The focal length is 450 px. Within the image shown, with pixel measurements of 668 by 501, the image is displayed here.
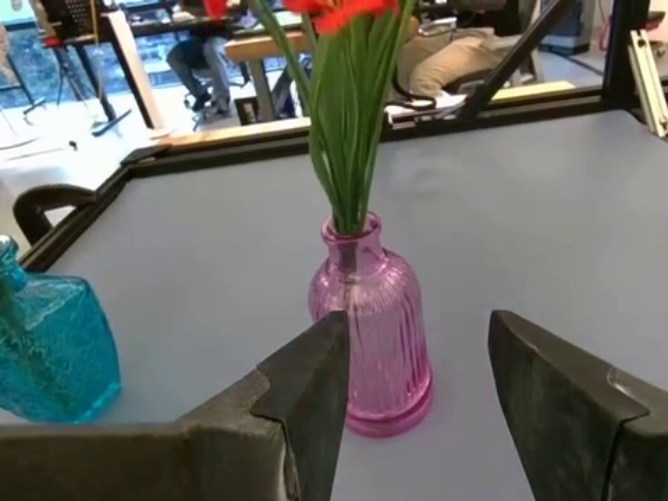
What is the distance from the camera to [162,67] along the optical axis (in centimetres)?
373.4

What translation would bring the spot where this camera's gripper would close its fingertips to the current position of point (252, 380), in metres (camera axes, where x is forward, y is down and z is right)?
(-0.036, 0.000, -0.033)

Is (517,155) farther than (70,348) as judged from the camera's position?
Yes

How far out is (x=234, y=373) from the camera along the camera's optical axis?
13.21 inches

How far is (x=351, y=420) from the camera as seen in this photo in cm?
27.0

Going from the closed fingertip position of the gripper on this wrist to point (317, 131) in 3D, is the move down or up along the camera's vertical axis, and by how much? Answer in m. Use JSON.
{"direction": "up", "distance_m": 0.067}

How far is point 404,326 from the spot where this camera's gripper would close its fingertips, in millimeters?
128

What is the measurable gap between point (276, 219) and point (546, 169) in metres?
0.322

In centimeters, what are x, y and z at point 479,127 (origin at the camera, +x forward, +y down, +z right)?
(64.7, -18.1, 21.5)

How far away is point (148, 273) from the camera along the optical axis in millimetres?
472

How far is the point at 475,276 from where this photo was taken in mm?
375

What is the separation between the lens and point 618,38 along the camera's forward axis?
0.582m

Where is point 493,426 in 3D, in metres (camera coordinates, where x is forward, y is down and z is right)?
(0.259, 0.105, 0.095)

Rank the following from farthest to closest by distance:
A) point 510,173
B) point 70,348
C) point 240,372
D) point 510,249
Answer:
point 510,173, point 510,249, point 240,372, point 70,348

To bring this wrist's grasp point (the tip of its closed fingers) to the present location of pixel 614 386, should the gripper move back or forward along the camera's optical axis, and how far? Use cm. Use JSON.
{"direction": "back", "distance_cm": 4.4}

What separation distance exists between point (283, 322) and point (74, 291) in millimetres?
147

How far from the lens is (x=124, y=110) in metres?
3.913

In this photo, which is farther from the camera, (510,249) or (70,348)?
(510,249)

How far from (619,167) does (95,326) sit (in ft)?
1.748

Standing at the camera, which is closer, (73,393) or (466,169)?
(73,393)

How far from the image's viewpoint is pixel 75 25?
135.32 inches

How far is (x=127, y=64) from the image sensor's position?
3.444 m

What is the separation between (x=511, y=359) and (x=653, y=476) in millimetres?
39

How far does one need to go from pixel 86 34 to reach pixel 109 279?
3733 millimetres

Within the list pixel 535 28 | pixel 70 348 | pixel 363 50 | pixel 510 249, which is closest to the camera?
pixel 363 50

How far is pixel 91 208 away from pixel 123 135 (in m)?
3.538

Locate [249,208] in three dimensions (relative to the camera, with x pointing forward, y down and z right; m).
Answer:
(0.559, -0.051, -0.100)
